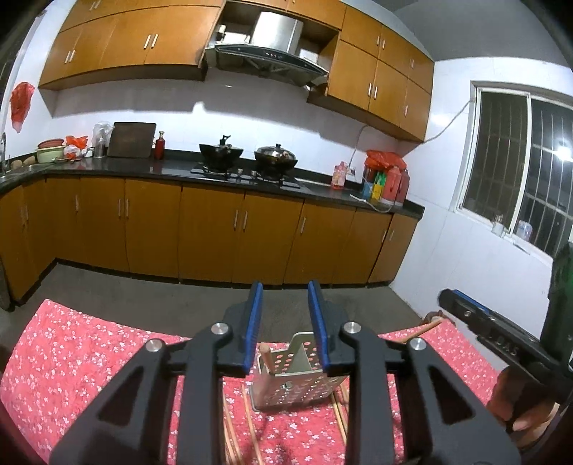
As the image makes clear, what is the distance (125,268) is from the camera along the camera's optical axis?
4.012ft

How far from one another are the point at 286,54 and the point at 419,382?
1567mm

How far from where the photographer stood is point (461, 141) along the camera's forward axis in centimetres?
128.6

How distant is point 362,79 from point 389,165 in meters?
0.815

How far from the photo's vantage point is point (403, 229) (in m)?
1.733

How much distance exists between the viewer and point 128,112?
1260mm

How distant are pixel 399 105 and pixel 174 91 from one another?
1883mm

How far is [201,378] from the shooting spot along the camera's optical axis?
0.057m

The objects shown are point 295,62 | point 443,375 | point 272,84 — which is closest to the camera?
point 443,375

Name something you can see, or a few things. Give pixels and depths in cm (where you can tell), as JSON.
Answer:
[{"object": "perforated metal utensil holder", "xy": [296, 387], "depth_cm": 23.8}, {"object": "wooden chopstick", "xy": [265, 352]}, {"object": "red flowered tablecloth", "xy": [89, 358]}]

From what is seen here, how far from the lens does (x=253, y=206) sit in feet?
4.298

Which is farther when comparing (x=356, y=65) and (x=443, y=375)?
(x=356, y=65)

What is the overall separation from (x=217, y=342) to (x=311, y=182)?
6.048 ft

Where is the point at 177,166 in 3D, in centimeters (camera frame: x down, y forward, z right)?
(-46.4, 133.9, -74.5)

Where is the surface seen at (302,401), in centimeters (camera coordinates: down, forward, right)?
(26.8, 27.5, 2.6)

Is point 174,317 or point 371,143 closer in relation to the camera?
point 174,317

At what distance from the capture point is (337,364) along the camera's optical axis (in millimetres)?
70

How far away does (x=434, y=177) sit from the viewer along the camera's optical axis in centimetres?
160.6
